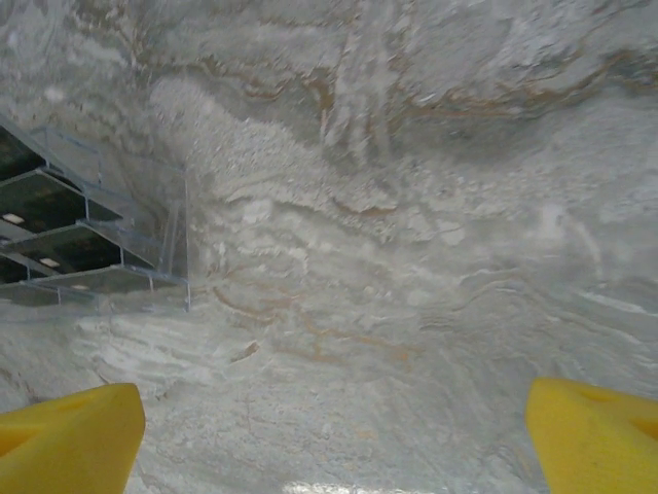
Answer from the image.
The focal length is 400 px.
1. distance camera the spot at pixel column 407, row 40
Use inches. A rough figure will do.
9in
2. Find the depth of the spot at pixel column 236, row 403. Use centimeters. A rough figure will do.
26cm
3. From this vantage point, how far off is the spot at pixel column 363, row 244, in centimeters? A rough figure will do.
23cm
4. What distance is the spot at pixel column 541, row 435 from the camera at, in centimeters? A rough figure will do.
9cm
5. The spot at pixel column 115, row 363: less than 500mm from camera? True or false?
true
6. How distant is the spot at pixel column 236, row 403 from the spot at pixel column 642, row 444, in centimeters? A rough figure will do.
23cm
